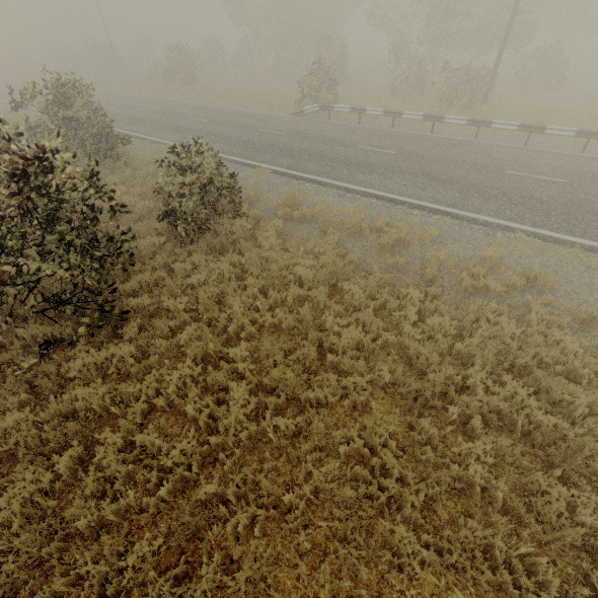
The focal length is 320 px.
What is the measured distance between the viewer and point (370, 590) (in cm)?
373

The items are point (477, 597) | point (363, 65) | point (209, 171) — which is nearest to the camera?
point (477, 597)

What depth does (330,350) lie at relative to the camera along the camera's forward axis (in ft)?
20.9

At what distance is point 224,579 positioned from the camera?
11.8 feet

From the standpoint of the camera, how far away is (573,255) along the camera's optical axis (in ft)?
26.5

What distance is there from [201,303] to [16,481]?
4.27 meters

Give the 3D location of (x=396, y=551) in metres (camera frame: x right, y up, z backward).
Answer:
(1.17, -3.05, -3.95)

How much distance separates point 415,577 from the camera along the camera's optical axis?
3.82 m

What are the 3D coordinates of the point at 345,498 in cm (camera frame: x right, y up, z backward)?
(55, -243, -398)

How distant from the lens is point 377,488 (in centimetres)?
453

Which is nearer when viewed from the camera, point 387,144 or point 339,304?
point 339,304

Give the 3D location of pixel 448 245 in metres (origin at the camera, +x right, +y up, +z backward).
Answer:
(3.93, 1.40, -8.66)

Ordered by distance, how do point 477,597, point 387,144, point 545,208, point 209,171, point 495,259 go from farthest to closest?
point 387,144, point 545,208, point 209,171, point 495,259, point 477,597

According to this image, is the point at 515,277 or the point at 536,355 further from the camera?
the point at 515,277

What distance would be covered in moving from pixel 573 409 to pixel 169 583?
589 centimetres

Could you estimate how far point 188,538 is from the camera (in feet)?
13.5

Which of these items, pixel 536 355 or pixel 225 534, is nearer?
pixel 225 534

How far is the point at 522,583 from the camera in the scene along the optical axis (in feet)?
11.8

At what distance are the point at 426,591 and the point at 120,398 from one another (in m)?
5.02

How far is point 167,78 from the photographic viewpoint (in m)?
28.7

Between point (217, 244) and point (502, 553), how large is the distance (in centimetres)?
776

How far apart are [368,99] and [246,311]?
69.9 feet
